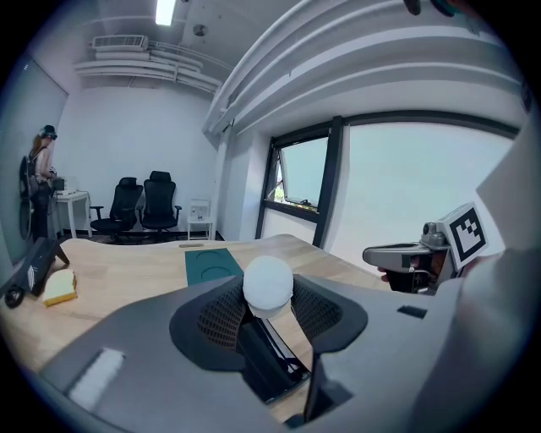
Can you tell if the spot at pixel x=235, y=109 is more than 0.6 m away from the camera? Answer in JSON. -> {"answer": true}
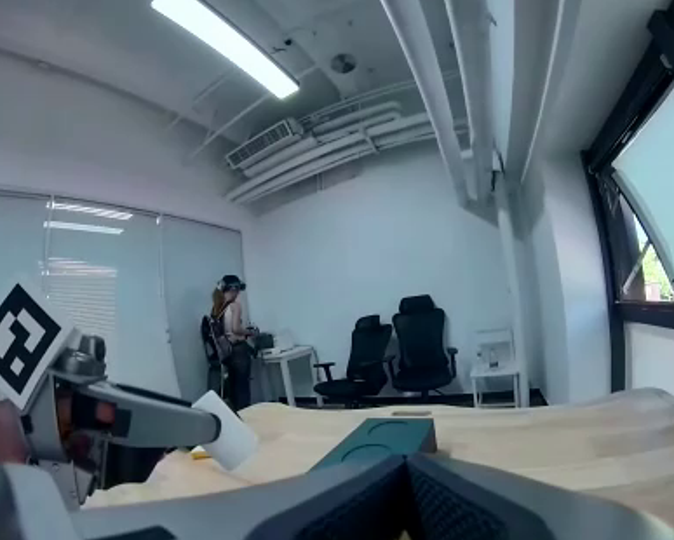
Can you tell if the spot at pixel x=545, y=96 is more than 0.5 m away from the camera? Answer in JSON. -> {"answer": true}
